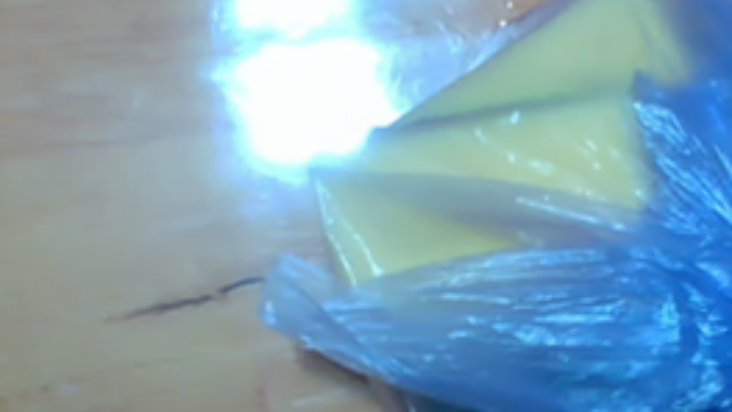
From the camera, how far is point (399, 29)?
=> 442 mm
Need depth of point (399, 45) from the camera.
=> 442 mm
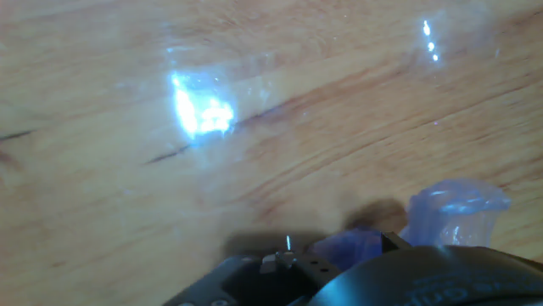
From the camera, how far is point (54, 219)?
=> 359 mm
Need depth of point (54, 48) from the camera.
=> 361 mm
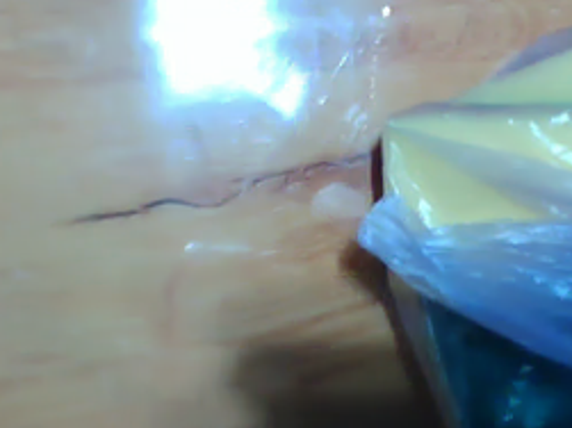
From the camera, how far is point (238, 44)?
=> 454 mm
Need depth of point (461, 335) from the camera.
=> 389 mm
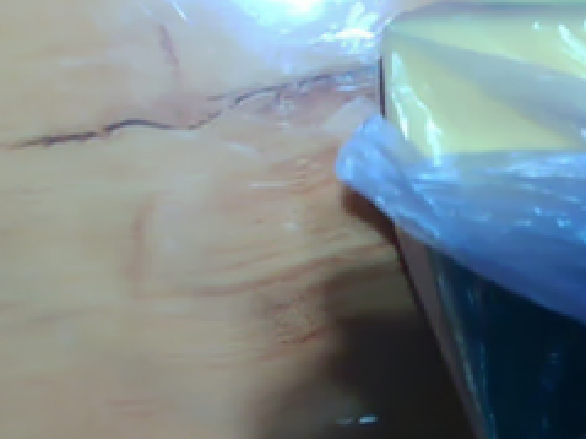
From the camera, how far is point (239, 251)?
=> 417 mm
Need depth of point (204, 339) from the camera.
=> 421 mm
